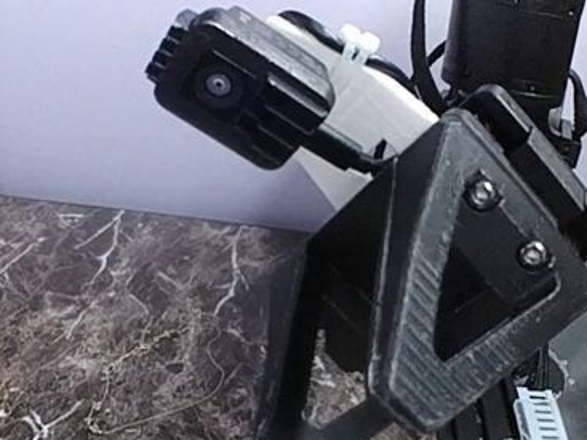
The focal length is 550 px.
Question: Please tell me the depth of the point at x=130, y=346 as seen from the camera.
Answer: Looks like 51.0 centimetres.

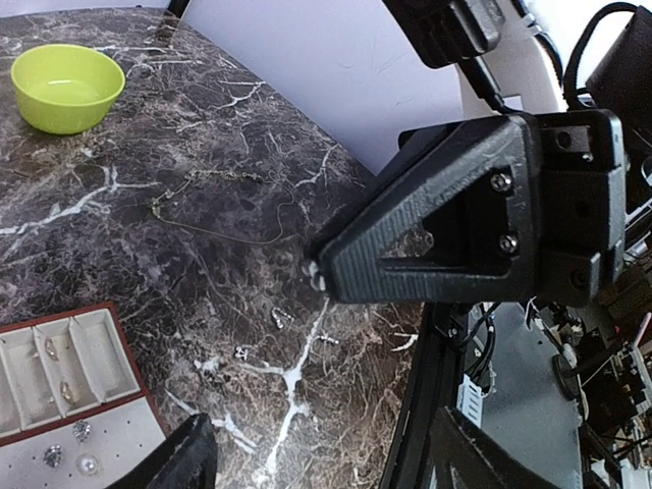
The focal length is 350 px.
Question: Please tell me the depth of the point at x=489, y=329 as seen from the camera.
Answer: Looks like 46.5 centimetres.

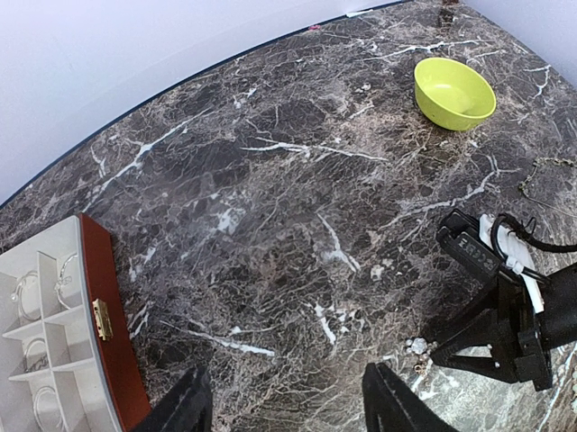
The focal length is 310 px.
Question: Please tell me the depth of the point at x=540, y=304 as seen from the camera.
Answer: Looks like 15.3 centimetres.

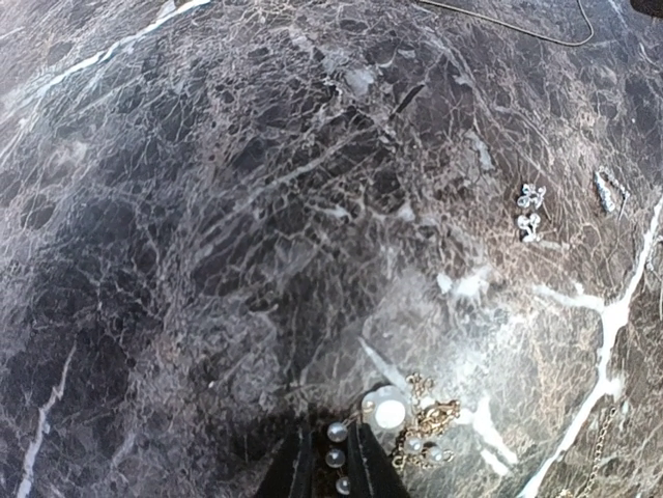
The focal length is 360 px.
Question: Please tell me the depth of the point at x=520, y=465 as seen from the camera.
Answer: Looks like 9.4 centimetres.

